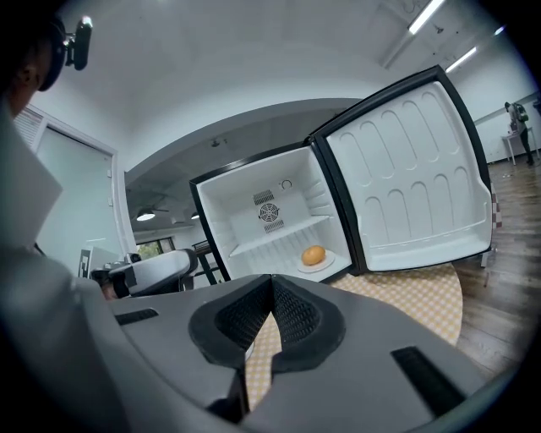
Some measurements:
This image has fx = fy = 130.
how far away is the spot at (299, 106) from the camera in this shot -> 1.325 meters
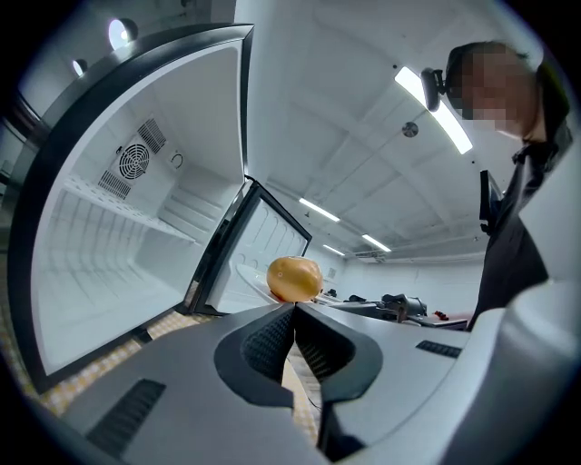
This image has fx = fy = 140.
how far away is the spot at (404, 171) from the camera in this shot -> 2.444 meters
